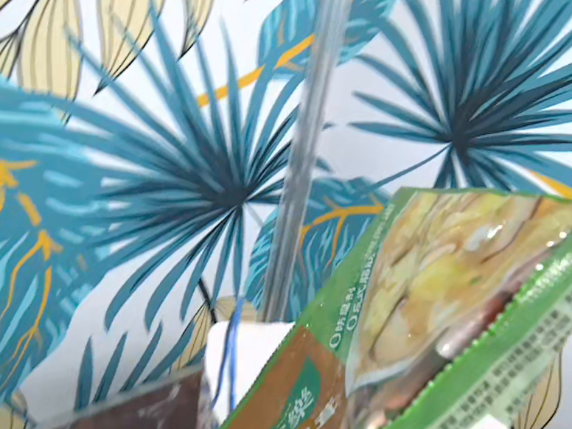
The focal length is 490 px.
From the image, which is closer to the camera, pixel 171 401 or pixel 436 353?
pixel 436 353

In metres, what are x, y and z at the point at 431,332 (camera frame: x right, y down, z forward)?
(0.030, 0.023, 0.097)

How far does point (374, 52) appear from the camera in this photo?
780mm

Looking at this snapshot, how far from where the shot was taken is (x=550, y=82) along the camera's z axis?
1.953 ft

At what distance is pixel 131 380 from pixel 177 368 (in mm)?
85

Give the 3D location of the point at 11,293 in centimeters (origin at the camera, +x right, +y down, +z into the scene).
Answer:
(-32.1, 9.4, 62.8)

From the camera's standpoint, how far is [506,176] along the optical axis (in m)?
0.640

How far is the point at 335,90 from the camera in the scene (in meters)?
0.838

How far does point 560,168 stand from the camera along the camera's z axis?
59.2 centimetres

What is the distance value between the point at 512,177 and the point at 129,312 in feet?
1.880

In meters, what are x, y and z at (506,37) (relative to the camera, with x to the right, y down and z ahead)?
(0.282, -0.205, 0.632)

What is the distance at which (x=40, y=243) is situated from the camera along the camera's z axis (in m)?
0.635

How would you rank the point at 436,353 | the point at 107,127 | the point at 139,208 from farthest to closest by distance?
1. the point at 139,208
2. the point at 107,127
3. the point at 436,353

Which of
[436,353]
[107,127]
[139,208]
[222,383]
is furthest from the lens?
[139,208]

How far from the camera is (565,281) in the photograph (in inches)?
3.17

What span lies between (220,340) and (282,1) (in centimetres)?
51.3

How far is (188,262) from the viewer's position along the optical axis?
2.644 ft

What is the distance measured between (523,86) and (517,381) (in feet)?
2.040

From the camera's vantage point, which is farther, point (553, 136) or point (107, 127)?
point (107, 127)

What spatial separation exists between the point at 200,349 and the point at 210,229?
22.1cm

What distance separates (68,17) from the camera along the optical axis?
583 mm

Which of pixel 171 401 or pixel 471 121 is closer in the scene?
pixel 471 121

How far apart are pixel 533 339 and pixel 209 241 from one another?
76.0cm
